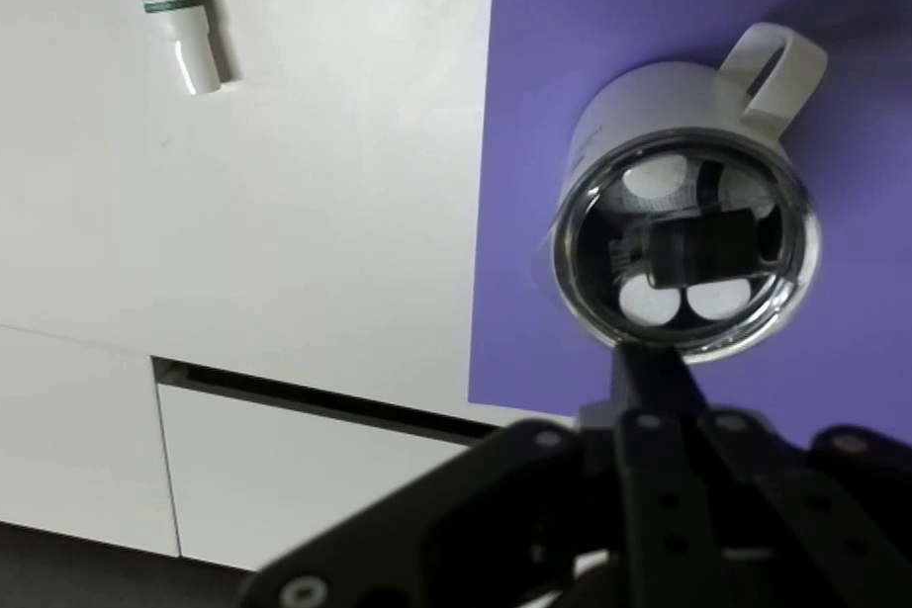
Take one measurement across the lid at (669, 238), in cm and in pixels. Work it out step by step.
Actual size ≈ 8.4 cm
Opposite edges: (557, 217), (815, 267)
Size in the image = sqrt((815 - 557)^2 + (267 - 217)^2) = 263 px
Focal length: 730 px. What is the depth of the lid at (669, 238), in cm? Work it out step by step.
Depth = focal length * actual size / size in the image = 730 * 8.4 / 263 = 23.3 cm
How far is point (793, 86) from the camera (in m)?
0.219
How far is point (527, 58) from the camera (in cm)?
30.2
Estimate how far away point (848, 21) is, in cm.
28.0
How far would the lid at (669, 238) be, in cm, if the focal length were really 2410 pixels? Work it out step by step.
Depth = focal length * actual size / size in the image = 2410 * 8.4 / 263 = 77.0 cm
